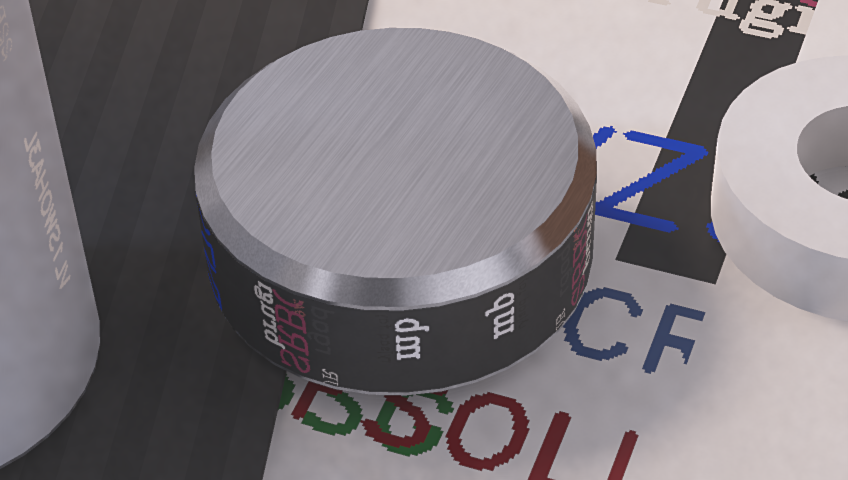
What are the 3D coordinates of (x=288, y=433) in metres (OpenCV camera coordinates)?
(-0.028, 0.040, 0.396)

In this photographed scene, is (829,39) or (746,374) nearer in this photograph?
(746,374)

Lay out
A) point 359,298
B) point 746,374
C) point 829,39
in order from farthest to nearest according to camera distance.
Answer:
point 829,39 > point 746,374 > point 359,298

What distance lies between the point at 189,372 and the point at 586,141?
9.7 centimetres

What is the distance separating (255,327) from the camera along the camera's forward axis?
1.301ft

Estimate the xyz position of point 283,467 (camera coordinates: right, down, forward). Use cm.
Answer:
(-2.9, 4.6, 39.0)

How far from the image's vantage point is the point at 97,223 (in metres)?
0.437

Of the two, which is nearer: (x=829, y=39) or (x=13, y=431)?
(x=13, y=431)

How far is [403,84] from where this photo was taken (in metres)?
0.415

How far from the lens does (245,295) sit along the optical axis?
391 mm

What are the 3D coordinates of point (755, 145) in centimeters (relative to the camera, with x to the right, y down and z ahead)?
(7.4, -2.1, 42.5)

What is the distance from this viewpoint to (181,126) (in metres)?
0.459

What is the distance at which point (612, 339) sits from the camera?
1.350 ft

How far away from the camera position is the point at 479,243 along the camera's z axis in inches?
14.98

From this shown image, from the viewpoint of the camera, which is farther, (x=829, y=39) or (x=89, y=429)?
(x=829, y=39)

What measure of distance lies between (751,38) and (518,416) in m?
0.136

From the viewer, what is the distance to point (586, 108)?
464mm

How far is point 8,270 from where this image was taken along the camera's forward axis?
1.163ft

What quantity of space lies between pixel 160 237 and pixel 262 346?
0.048m

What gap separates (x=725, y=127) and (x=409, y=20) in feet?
0.321

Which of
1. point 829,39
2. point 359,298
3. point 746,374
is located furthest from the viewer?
point 829,39

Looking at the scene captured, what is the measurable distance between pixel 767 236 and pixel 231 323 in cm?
11.6

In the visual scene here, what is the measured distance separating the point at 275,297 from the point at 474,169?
49 mm
